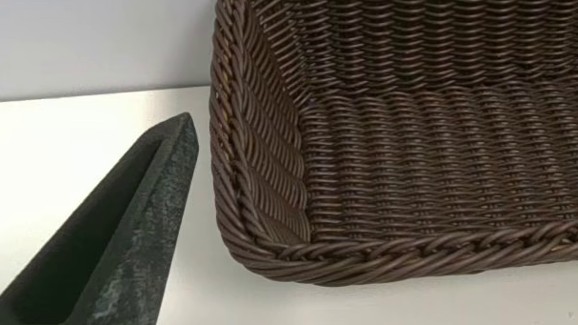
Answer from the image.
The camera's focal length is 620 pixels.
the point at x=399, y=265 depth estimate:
249 mm
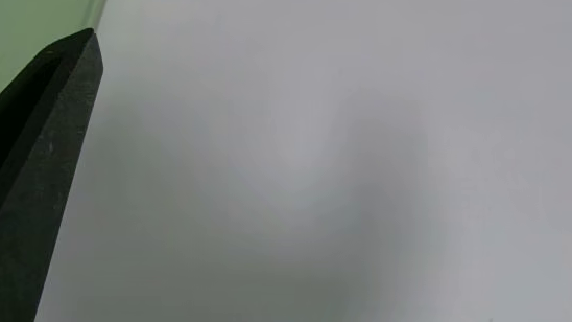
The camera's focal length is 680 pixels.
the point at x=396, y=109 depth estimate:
254 mm
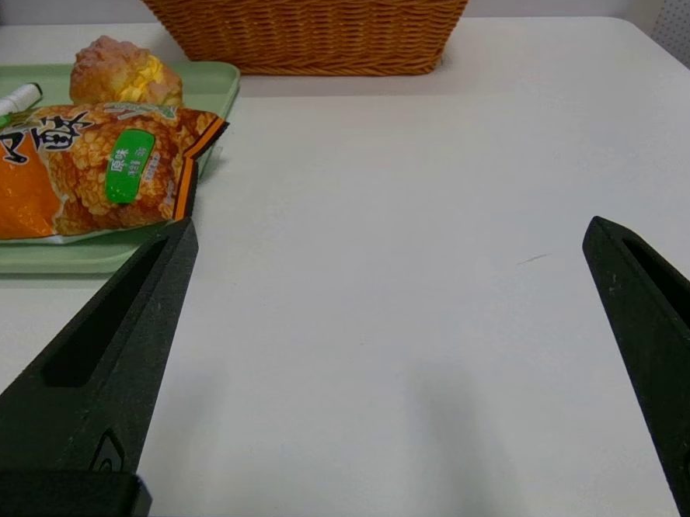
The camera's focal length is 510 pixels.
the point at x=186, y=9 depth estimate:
401 mm
